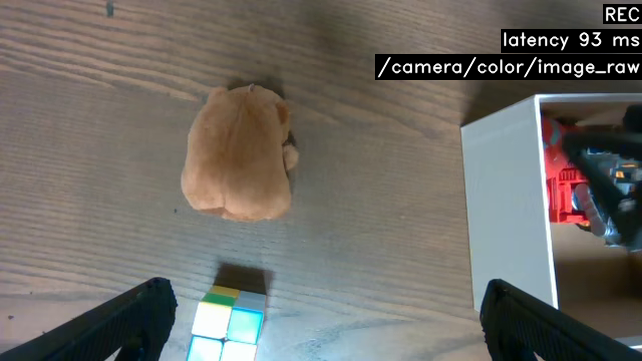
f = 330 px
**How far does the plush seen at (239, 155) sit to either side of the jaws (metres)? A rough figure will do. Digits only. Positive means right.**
-0.06

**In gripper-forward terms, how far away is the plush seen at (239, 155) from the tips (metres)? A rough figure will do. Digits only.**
0.14

